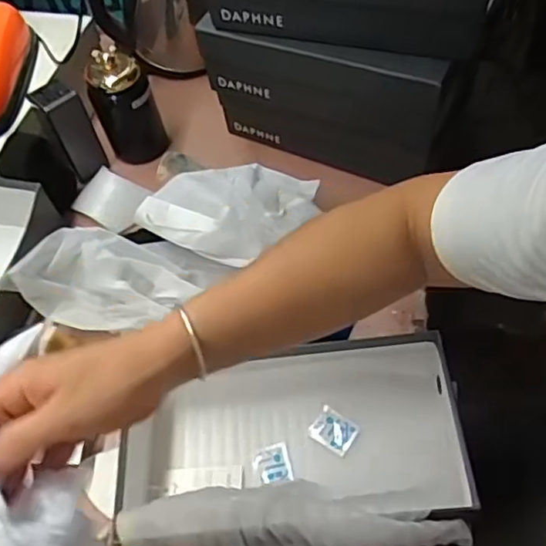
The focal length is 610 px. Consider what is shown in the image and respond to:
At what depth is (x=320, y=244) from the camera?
1.386 ft

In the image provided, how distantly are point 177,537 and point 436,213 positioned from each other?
1.063ft

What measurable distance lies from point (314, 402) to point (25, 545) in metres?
0.352

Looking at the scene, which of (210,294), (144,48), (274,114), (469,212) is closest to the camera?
(469,212)

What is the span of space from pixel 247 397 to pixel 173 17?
58.1cm

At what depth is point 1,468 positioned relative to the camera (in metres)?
0.345

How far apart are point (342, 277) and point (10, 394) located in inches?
8.70

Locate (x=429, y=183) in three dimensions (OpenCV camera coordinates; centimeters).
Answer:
(11.3, -6.5, 43.3)

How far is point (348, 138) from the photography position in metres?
0.741

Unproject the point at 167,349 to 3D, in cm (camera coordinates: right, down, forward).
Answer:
(-6.4, 4.7, 37.6)

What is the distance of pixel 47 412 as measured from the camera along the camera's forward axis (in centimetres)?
34.9

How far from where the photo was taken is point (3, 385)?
1.194 ft

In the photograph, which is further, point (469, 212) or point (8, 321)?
point (8, 321)

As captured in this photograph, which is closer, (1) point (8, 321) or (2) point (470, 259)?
(2) point (470, 259)

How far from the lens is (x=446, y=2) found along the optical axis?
57.7cm

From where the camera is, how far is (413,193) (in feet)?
1.418

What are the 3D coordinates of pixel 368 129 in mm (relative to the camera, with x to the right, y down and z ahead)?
(113, -170, 709)

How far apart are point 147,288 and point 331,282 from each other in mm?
304

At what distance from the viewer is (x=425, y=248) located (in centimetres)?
43.8

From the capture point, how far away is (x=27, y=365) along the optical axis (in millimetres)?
367

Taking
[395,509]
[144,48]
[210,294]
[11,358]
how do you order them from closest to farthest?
[210,294] < [395,509] < [11,358] < [144,48]

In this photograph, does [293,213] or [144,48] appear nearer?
[293,213]

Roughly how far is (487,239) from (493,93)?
672 mm
